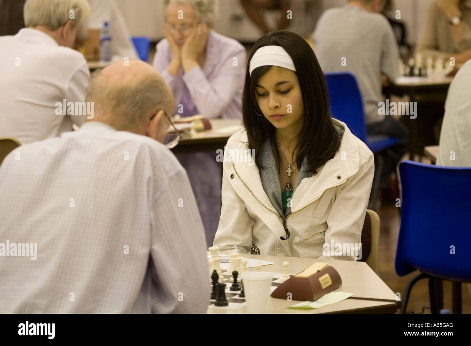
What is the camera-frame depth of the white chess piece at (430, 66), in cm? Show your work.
Edges: (430, 56), (428, 75)
Actual size across the view ≈ 18.2 cm
Size in the image = √((430 - 428)² + (75 - 56)²) = 19 px
Focal length ≈ 660 px
Depth = focal length × actual size / size in the image = 660 × 18.2 / 19 = 632.2 cm
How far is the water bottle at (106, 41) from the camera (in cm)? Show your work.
Edges: (106, 21), (106, 61)
Actual size across the view ≈ 37.8 cm
Size in the image = 61 - 21 = 40 px
Depth = focal length × actual size / size in the image = 660 × 37.8 / 40 = 623.7 cm
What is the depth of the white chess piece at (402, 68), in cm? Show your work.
Edges: (401, 59), (402, 75)
Actual size across the view ≈ 15.2 cm
Size in the image = √((402 - 401)² + (75 - 59)²) = 16 px
Depth = focal length × actual size / size in the image = 660 × 15.2 / 16 = 627.0 cm
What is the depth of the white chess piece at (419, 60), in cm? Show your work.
Edges: (419, 52), (419, 67)
Actual size across the view ≈ 13.5 cm
Size in the image = 67 - 52 = 15 px
Depth = focal length × actual size / size in the image = 660 × 13.5 / 15 = 594.0 cm
